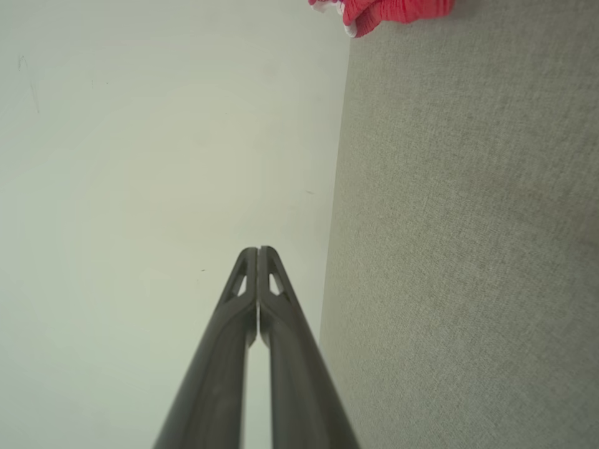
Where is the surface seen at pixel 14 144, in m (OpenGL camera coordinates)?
(-0.366, 0.104, -0.358)

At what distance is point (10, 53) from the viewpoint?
34.3 cm

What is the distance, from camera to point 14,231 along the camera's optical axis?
37.4 centimetres

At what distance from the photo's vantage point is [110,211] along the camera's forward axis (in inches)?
15.70

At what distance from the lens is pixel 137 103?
15.05 inches

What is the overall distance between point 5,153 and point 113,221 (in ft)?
0.518

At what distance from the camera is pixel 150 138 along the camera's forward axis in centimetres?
39.4

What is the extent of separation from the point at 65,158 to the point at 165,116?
142 millimetres

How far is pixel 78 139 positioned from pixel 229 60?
0.223 meters

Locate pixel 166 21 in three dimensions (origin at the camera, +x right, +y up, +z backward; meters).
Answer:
(-0.167, 0.257, -0.384)

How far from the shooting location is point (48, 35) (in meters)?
0.349

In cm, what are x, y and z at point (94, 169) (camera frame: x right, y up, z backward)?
(-27.1, 7.3, -38.3)

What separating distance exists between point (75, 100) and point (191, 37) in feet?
0.553

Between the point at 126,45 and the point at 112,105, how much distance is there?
0.245ft

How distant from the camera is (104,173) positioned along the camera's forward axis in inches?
15.22

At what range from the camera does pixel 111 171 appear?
0.389m

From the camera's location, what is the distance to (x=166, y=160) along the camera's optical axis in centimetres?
40.6

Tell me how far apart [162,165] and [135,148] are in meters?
0.039
